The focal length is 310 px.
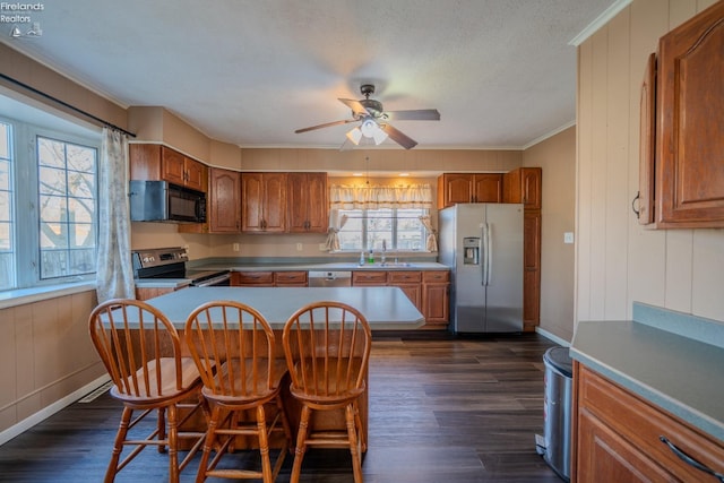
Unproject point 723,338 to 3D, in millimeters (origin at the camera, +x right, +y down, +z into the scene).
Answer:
(1404, 378, 1203)

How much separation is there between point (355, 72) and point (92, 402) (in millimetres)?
3311

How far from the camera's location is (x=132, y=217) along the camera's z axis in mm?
2992

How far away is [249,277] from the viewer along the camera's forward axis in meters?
4.15

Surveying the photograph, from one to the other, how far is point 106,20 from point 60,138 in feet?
4.55

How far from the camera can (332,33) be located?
6.23 ft

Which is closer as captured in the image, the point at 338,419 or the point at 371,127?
the point at 338,419

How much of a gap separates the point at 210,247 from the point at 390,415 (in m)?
3.53

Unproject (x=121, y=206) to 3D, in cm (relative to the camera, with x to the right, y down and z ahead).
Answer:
(-220, -32, 284)

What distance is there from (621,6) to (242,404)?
2.78m

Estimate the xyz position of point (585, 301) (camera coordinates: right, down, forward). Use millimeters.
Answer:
(1386, 372, 1922)

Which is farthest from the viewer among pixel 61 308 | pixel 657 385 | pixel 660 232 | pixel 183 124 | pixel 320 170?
pixel 320 170

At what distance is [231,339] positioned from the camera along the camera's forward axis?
1.88 m

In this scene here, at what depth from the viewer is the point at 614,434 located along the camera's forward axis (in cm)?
105

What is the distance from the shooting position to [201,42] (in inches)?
79.5

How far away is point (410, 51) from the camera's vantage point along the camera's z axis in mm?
2096

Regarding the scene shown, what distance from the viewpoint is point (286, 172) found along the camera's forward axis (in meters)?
4.46

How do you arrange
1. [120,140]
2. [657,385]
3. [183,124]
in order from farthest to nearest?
[183,124] > [120,140] > [657,385]

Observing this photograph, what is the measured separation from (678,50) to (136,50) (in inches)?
115

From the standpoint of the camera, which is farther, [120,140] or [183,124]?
[183,124]

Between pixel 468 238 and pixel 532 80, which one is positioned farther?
pixel 468 238

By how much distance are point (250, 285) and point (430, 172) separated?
299 cm

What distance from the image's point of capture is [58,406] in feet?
7.65
